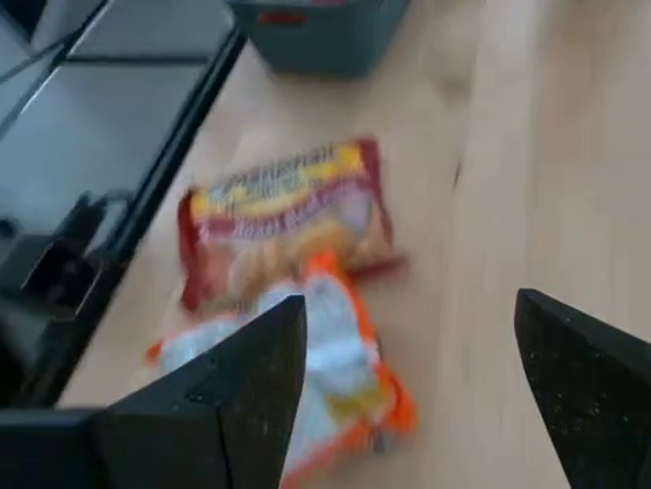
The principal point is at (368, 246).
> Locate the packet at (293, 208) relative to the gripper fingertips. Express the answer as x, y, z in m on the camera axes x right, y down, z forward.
(-0.058, -0.042, 0.179)
